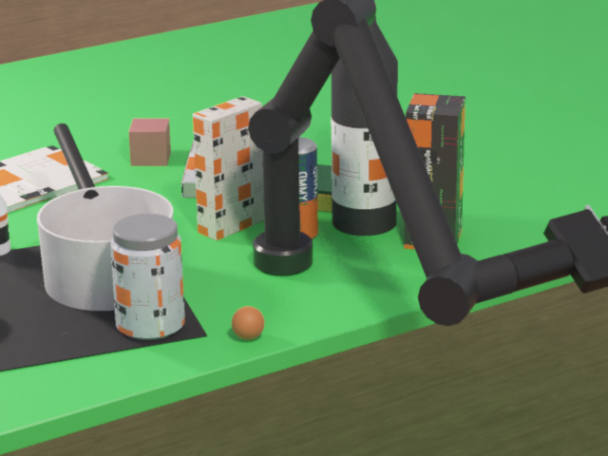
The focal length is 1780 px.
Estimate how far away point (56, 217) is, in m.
2.283
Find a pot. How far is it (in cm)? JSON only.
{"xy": [88, 219], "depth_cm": 231.8}
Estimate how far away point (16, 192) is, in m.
2.516
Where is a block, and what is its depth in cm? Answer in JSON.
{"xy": [149, 142], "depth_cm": 260.4}
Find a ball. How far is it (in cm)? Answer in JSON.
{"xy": [248, 323], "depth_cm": 210.6}
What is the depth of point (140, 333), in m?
2.118
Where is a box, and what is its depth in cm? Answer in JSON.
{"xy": [227, 169], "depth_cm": 235.7}
